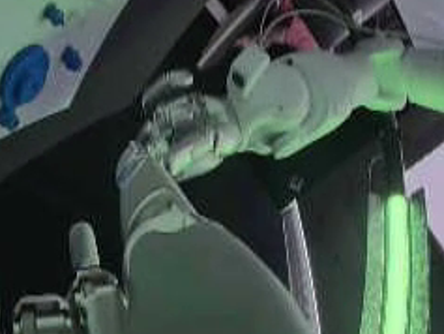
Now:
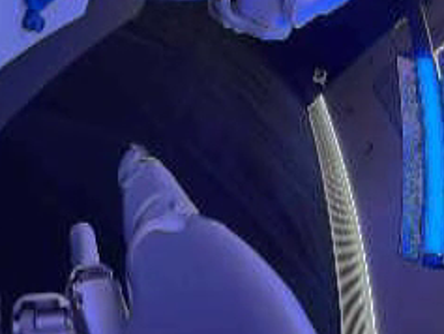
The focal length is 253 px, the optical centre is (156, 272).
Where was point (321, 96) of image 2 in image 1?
[295, 203]
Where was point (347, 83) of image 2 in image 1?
[321, 193]
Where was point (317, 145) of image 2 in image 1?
[287, 251]
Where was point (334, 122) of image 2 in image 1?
[306, 232]
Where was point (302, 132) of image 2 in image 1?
[273, 238]
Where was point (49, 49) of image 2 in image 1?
[23, 141]
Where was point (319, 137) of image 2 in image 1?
[290, 247]
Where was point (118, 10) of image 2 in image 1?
[107, 103]
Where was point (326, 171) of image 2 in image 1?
[293, 278]
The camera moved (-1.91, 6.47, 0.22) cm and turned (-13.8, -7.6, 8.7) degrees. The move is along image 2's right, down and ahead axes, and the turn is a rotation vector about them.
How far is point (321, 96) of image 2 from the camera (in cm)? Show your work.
Match in image 1: (295, 203)
Lens distortion: too large to triangulate
Depth ≈ 235.3 cm
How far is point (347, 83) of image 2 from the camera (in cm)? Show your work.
Match in image 1: (321, 193)
Lens distortion: too large to triangulate
Depth ≈ 199.9 cm
